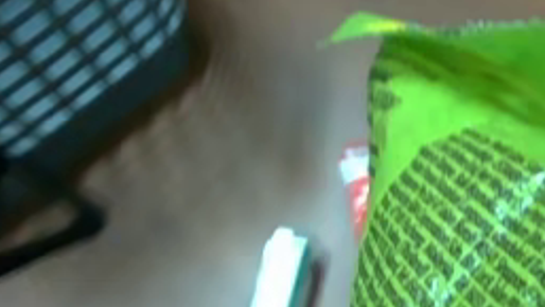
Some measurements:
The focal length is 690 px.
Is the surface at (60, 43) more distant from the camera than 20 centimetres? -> yes
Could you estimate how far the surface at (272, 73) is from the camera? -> around 64.7 centimetres
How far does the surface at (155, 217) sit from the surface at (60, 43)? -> around 15.2 centimetres
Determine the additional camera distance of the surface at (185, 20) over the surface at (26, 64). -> around 9.3 centimetres
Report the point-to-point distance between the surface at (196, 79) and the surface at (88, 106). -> around 10.1 centimetres
